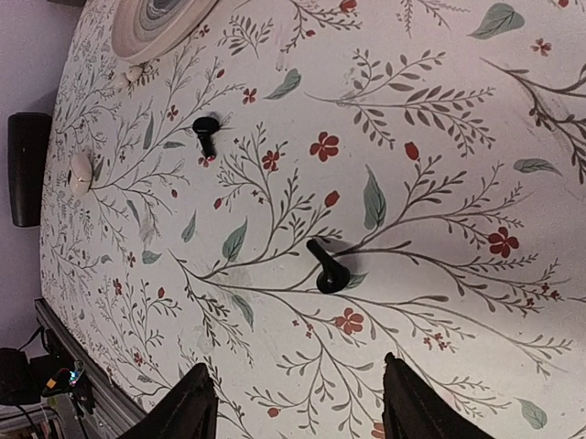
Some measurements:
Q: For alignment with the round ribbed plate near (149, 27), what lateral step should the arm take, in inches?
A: The sideways correction needed to align the end effector with the round ribbed plate near (149, 27) is 5.8 in to the left.
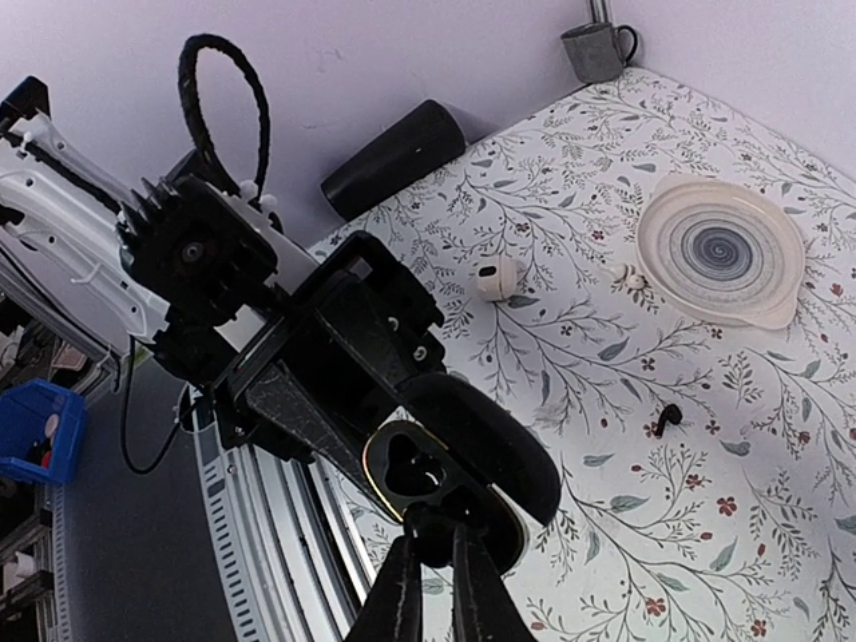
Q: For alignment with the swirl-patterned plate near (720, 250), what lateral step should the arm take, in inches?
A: The sideways correction needed to align the end effector with the swirl-patterned plate near (720, 250) is 11.7 in to the right.
